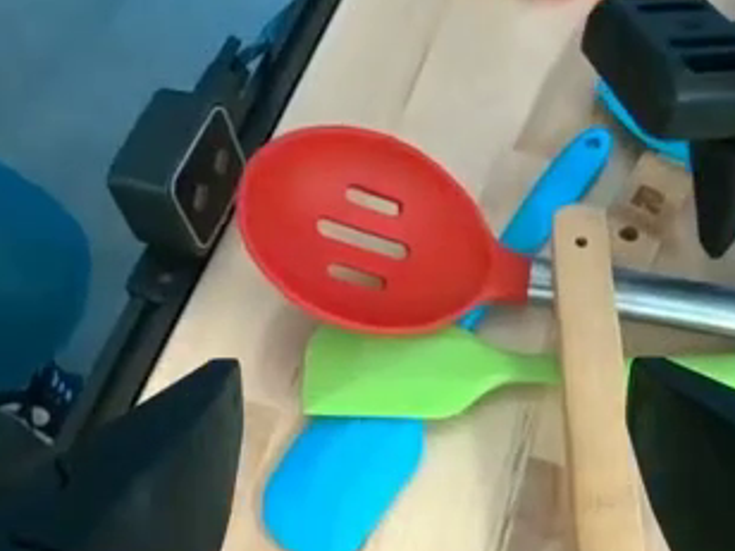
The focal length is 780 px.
(1) How far does the red slotted spoon at (361, 254) lie from the point of view of this shot (m)?
Solution: about 0.282 m
(2) How far does the wooden handle at (588, 447) lie from the point of view of this shot (m)?
Solution: about 0.252 m
(3) How far does the green spatula at (409, 378) lie from the point of view of this shot (m)?
Solution: about 0.274 m
(4) How far does the point at (459, 487) lie from the point of view of this shot (m)?
Solution: about 0.268 m
(5) How far does the point at (25, 58) lie from the point of view of this shot (m)?
Solution: about 1.513 m
